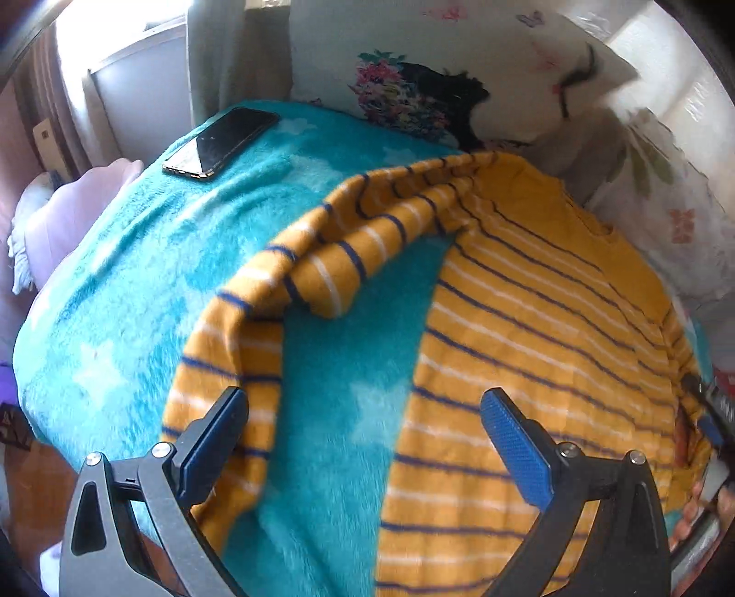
What's the camera depth reading for point (375, 447)?
A) 149 mm
B) 33 mm
C) 16 mm
D) 70 mm
Answer: A)
What's the camera depth reading for point (529, 481)?
A) 63 mm
B) 41 mm
C) 27 mm
Answer: A)
What's the camera depth reading for point (385, 152)?
A) 172 mm
B) 288 mm
Answer: B)
What's the camera depth reading for point (503, 176)?
A) 280 mm
B) 516 mm
Answer: A)
What's the camera depth reading for point (181, 203)?
A) 790 mm
B) 409 mm
C) 1524 mm
D) 212 mm
Answer: D)
What's the camera depth reading for point (346, 78)?
A) 149 mm
B) 251 mm
Answer: B)
